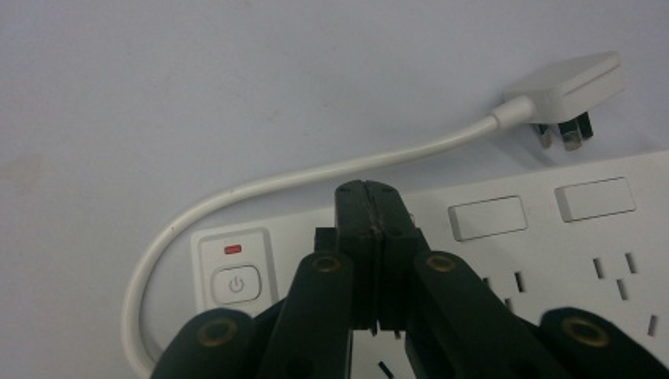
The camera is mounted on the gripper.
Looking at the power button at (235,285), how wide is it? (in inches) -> 0.8 in
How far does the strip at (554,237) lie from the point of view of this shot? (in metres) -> About 0.134 m from the camera.
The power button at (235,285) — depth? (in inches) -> That's 5.3 in.
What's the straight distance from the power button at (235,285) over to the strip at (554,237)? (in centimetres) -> About 12.6 cm, straight-line.
